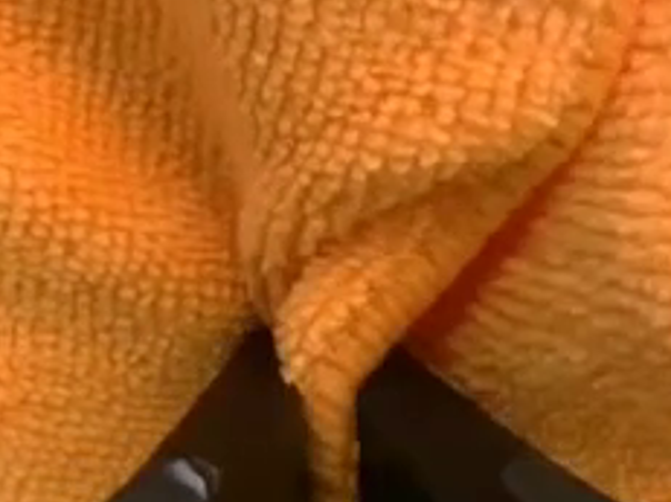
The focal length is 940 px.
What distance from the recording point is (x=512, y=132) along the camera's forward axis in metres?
0.078

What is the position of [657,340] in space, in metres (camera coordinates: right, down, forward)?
(0.026, 0.007, 0.082)

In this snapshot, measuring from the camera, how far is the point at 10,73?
0.280 ft

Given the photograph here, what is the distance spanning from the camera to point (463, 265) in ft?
0.286

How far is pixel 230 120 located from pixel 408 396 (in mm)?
29

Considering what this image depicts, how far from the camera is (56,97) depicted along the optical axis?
87mm

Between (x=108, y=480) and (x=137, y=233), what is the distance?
0.027 meters

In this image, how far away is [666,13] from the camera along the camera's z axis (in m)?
0.079

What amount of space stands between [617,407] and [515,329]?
1.1cm

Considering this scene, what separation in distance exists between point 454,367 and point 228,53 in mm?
36

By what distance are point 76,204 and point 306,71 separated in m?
0.025

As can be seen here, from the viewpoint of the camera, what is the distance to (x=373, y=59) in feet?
0.255

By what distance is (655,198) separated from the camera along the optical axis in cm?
8.0

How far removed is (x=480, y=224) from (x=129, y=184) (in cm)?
3.3

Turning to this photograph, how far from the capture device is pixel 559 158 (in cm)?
8.1

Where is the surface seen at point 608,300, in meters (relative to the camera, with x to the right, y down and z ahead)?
(0.023, 0.004, 0.082)

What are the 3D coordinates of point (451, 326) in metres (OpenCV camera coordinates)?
(0.011, 0.007, 0.091)

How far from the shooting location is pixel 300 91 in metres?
0.079
